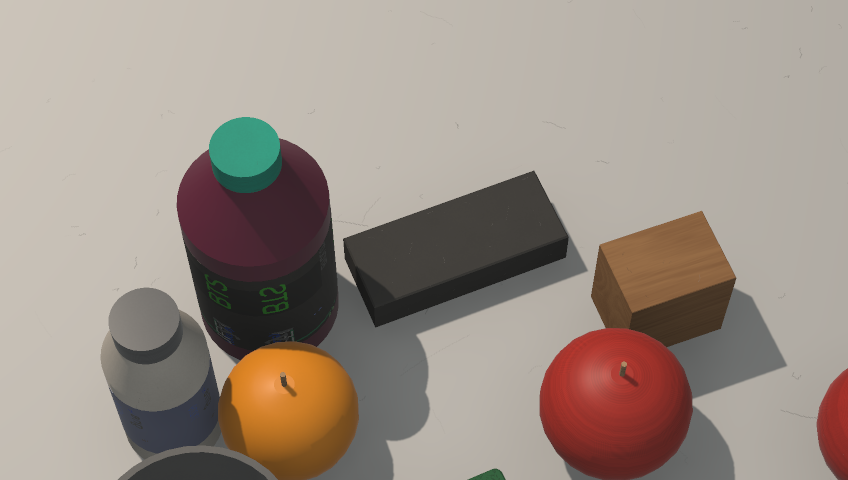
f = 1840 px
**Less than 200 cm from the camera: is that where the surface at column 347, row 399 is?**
Yes.

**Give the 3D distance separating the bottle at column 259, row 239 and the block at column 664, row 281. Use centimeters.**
19.0 cm.

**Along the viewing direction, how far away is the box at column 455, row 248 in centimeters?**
88.9 cm.

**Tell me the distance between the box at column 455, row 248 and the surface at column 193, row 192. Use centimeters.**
14.7 cm.

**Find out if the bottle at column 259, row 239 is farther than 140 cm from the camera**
No.

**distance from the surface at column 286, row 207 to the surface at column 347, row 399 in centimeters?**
9.5 cm.

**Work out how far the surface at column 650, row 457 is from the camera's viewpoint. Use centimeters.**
81.4 cm.

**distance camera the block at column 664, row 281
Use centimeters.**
84.5 cm.

